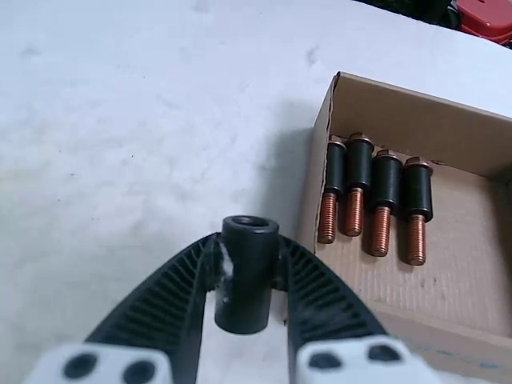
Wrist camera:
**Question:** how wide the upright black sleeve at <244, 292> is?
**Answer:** Approx. 1.8 cm

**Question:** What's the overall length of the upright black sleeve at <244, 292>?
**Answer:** Approx. 4.1 cm

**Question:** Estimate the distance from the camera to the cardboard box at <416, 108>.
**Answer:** Approx. 23.5 cm

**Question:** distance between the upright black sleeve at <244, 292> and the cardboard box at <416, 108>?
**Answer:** Approx. 17.7 cm

